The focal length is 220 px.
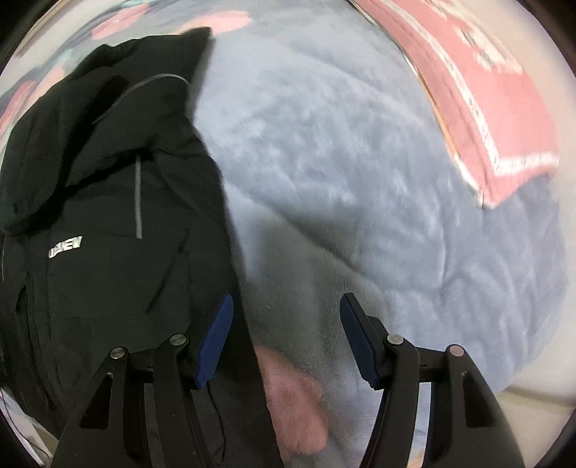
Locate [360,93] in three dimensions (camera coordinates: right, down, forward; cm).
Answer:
(9.3, -18.1, 22.3)

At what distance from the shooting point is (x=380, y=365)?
0.06 meters

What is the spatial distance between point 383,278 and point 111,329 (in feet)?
0.81

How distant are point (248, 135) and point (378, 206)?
0.472 feet

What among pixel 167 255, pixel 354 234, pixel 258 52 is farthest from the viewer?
pixel 258 52

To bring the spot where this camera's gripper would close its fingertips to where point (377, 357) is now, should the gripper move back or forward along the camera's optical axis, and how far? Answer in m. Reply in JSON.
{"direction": "back", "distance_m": 0.064}

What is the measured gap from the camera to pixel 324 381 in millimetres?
158

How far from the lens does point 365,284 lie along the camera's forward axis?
18.0 cm

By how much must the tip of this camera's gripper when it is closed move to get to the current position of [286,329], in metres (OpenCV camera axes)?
(-0.002, 0.038, 0.038)

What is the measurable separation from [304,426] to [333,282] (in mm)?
135

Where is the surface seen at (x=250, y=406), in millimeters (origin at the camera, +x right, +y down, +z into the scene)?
(-27, 125, 126)

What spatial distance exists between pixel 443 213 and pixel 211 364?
254 mm

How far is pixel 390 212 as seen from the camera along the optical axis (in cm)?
19.4

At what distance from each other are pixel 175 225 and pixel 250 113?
138 mm

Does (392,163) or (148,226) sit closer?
(148,226)

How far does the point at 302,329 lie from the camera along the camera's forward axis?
0.17 metres

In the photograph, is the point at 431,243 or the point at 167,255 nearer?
the point at 167,255

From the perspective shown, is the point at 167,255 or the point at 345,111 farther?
the point at 345,111

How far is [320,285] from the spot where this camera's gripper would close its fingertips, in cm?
5.5

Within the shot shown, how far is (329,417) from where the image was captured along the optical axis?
149 millimetres

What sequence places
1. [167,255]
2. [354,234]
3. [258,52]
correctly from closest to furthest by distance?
1. [167,255]
2. [354,234]
3. [258,52]

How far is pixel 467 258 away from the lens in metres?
0.20

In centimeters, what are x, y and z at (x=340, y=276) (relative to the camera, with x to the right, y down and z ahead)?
(4.5, 3.2, 18.0)

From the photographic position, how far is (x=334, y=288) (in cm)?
17.7

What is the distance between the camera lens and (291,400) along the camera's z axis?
0.476 feet

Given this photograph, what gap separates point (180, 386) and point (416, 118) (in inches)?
13.27

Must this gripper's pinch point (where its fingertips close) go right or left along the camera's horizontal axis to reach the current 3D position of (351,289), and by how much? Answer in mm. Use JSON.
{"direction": "right", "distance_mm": 54}
